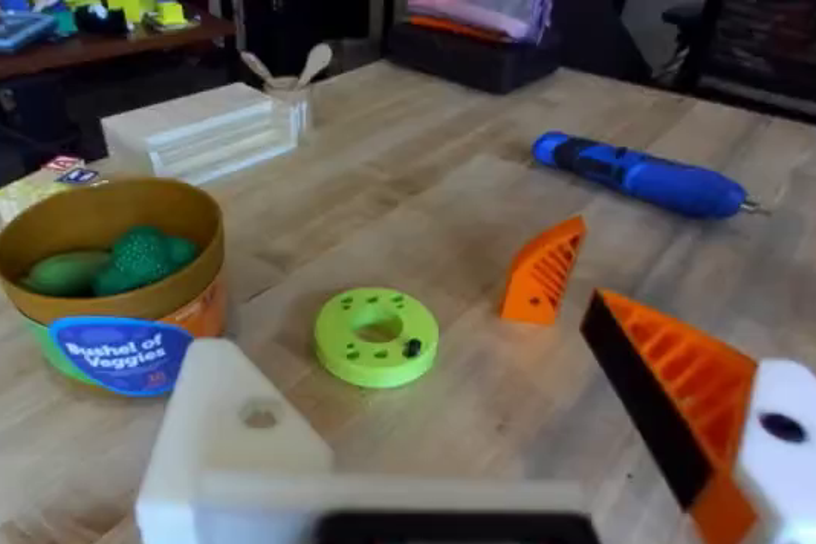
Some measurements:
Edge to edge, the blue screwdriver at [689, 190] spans 4.3 cm.
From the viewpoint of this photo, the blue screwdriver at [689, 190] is 53.0 cm away.
